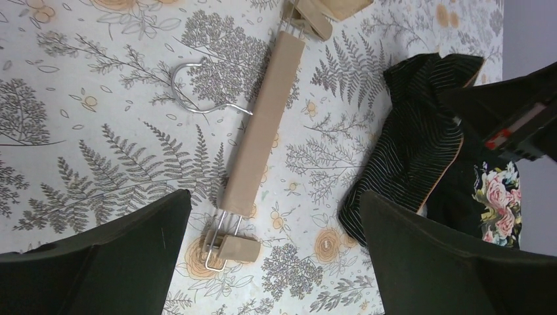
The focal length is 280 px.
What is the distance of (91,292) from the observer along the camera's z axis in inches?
2.83

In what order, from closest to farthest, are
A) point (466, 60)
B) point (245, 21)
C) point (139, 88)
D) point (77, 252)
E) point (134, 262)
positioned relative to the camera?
point (77, 252)
point (134, 262)
point (139, 88)
point (245, 21)
point (466, 60)

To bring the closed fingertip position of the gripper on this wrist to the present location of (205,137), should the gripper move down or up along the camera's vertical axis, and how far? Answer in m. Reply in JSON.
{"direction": "up", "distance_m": 0.040}

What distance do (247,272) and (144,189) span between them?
129 mm

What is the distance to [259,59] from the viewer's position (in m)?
0.291

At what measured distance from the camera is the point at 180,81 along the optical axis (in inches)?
9.79

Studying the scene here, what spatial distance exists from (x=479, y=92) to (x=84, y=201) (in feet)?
1.219

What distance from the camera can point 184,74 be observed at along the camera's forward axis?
0.821ft

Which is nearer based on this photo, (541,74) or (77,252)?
(77,252)

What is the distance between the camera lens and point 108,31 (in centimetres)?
21.9

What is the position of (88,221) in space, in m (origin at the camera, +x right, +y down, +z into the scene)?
(-0.145, 0.047, 0.211)

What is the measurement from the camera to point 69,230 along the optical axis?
205mm

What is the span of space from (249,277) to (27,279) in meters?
0.249

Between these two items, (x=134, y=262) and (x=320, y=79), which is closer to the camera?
(x=134, y=262)

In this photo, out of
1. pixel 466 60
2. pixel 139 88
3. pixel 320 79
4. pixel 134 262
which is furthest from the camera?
pixel 466 60

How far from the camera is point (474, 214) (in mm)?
446

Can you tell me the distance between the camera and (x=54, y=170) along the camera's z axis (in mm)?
201

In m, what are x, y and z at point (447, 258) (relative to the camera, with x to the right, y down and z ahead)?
(0.044, 0.026, 0.073)

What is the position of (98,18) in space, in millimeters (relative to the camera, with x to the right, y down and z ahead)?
(-140, -109, 216)

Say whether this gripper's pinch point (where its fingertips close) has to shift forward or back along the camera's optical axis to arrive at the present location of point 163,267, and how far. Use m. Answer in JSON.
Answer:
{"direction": "back", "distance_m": 0.033}

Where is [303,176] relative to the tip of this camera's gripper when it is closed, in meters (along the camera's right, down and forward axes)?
(0.030, 0.000, 0.172)

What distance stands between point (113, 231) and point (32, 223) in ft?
0.522

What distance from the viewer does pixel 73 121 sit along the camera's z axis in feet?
0.678

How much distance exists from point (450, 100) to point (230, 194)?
0.839ft

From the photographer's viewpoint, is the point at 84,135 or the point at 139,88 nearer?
the point at 84,135

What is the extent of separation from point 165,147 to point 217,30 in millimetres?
121

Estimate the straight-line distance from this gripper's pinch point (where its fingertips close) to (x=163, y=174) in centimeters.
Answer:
13.3
